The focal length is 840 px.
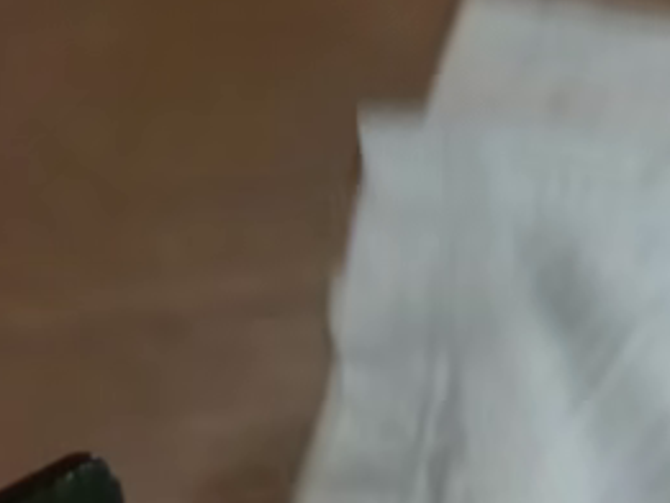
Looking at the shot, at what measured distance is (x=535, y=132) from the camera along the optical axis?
25.2 centimetres

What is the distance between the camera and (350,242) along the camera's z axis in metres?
0.25

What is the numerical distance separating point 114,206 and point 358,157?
0.07 meters

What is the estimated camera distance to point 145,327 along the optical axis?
253 mm

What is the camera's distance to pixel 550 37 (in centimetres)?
26.2

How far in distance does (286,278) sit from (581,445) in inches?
3.79

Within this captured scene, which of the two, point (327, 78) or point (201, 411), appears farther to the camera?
point (327, 78)

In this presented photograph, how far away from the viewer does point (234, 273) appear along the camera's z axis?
0.834 feet

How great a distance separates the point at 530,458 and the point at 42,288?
146 mm

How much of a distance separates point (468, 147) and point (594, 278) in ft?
0.18

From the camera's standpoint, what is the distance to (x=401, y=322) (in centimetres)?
24.1

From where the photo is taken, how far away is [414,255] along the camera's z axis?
0.25 m

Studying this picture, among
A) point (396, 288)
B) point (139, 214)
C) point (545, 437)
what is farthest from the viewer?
point (139, 214)

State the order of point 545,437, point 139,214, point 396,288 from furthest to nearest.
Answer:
1. point 139,214
2. point 396,288
3. point 545,437

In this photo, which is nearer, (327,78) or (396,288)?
(396,288)

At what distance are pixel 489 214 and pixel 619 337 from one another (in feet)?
0.17

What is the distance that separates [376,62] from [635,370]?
12.5 cm

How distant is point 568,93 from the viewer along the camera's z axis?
0.25 m

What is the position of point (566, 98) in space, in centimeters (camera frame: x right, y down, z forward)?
(7.2, -4.8, 25.4)

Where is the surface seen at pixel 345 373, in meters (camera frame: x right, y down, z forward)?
(0.004, 0.034, 0.239)

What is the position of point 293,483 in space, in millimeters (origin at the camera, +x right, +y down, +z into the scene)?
(-9, 62, 233)

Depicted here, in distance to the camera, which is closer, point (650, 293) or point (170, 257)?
point (650, 293)

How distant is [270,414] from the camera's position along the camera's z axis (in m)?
0.24
